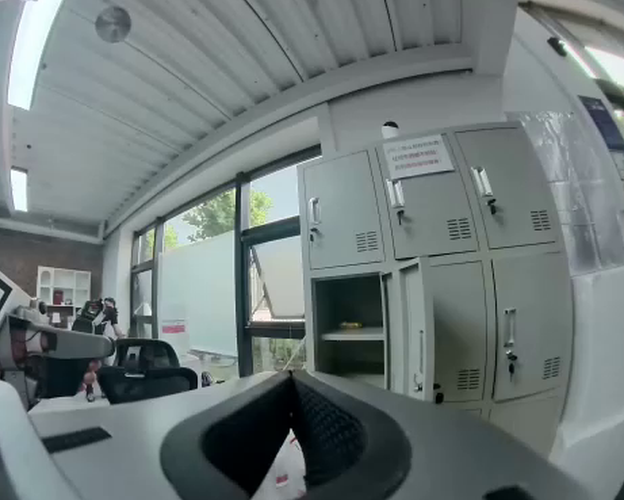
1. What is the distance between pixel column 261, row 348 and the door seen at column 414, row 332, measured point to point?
about 151 centimetres
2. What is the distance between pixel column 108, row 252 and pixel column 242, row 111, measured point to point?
about 354 centimetres
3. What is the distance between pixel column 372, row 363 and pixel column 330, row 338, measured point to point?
about 41 centimetres
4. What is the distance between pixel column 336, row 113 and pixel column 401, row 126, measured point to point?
about 49 centimetres
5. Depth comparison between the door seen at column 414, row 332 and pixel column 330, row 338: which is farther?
pixel column 330, row 338
